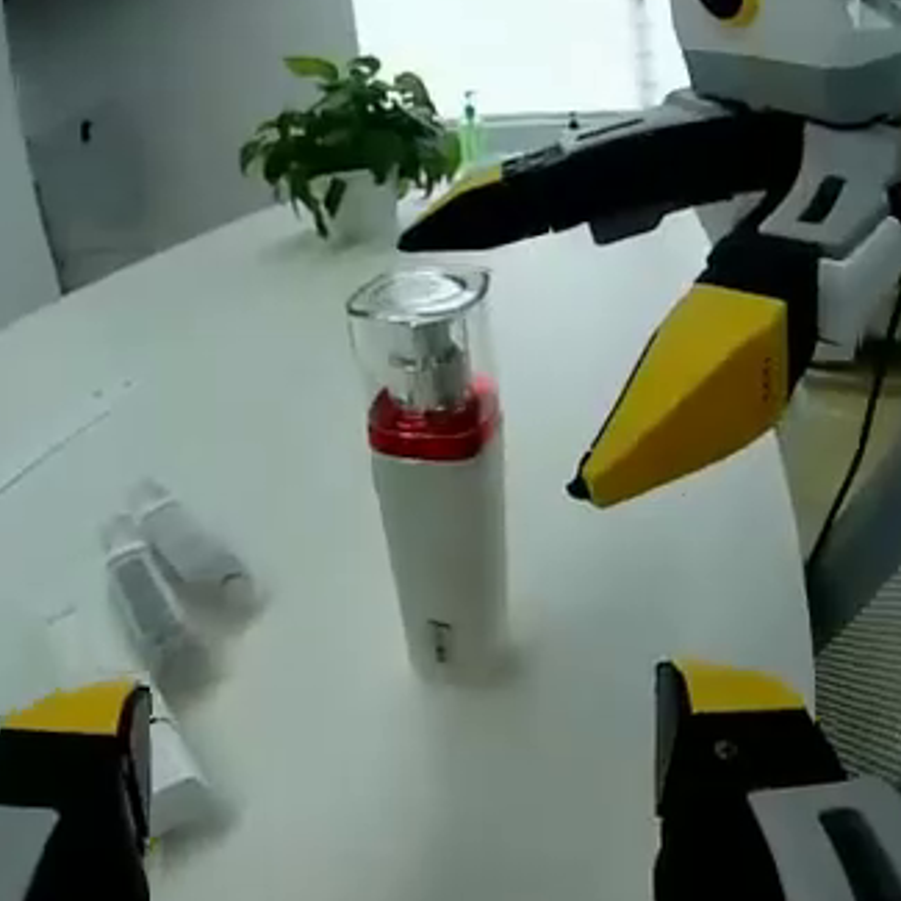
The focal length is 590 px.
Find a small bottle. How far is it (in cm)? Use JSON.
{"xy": [417, 320], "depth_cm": 16.3}
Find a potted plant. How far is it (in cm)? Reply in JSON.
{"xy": [336, 156], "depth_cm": 93.6}
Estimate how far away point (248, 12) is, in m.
2.390
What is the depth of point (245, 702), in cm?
23.7
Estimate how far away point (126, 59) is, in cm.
275.7
